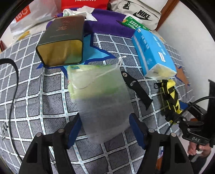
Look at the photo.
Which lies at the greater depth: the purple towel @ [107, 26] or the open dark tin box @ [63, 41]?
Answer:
the purple towel
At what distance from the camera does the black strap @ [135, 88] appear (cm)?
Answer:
roughly 16 cm
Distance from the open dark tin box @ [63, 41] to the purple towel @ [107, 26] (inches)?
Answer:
roughly 6 in
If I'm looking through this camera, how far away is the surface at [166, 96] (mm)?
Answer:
roughly 127 mm
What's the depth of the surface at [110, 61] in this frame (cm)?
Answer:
roughly 17 cm
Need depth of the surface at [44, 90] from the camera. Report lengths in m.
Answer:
roughly 0.11 m
